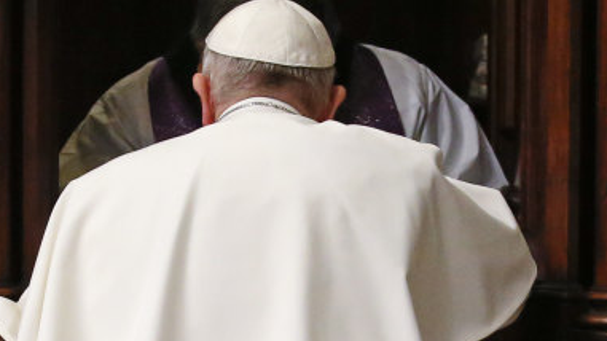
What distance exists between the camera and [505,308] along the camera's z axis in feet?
21.3

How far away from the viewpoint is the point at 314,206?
6.08 m

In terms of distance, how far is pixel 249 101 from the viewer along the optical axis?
21.0ft

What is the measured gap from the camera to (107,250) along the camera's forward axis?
6.25 m

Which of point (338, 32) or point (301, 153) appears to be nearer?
point (301, 153)

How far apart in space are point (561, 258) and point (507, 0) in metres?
0.85

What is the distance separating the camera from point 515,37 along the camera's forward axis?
893cm

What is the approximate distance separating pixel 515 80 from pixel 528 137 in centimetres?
29

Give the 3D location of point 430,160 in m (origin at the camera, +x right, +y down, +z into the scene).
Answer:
(0.23, -0.02, 6.34)

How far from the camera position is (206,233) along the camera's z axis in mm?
6105

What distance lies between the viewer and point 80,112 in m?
10.1

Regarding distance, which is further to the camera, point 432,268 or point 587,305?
point 587,305

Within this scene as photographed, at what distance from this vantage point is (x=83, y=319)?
628 centimetres

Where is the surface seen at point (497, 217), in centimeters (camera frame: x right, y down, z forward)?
(37, 9, 650)

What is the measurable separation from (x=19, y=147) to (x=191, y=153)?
2.18 m

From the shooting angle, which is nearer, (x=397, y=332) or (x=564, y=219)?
(x=397, y=332)

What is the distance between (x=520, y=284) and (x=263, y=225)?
0.70 meters

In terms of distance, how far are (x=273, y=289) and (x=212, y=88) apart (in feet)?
2.02

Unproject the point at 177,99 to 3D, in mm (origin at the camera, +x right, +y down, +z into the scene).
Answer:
(-352, -198, 9633)

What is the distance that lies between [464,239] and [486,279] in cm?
13

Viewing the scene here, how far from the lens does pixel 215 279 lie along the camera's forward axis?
610 centimetres
